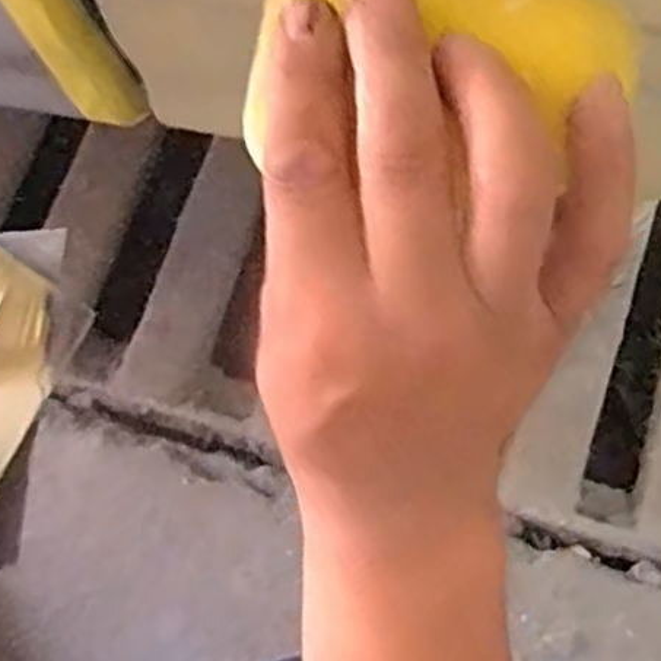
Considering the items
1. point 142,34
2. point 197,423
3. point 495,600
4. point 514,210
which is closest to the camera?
point 514,210

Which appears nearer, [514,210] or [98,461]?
[514,210]

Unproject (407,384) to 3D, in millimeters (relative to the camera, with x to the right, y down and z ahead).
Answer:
(19, 13, 226)

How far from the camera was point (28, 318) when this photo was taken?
366 mm

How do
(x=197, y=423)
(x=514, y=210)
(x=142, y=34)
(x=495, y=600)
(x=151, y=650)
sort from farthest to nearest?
(x=197, y=423) > (x=151, y=650) > (x=142, y=34) > (x=495, y=600) > (x=514, y=210)

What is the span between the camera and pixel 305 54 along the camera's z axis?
22.7 centimetres

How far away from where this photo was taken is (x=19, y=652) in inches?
29.99

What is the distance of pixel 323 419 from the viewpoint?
231 mm

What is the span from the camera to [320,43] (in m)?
0.228

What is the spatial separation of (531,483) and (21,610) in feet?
1.464

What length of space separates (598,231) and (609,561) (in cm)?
67.6

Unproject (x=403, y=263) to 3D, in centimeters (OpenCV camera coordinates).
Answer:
(1.7, -1.6, 21.5)

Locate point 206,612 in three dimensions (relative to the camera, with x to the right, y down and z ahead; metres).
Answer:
(-0.103, 0.235, 0.786)

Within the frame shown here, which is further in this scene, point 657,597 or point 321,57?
point 657,597

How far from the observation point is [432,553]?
0.265 m

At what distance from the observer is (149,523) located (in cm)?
79.8

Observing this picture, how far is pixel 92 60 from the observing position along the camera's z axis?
0.384m

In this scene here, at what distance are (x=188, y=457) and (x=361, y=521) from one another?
58.5cm

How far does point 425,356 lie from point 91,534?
0.631m

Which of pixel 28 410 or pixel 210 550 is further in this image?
pixel 210 550

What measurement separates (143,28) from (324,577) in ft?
0.671

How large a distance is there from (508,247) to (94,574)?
65.8cm

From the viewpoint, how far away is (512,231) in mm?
211
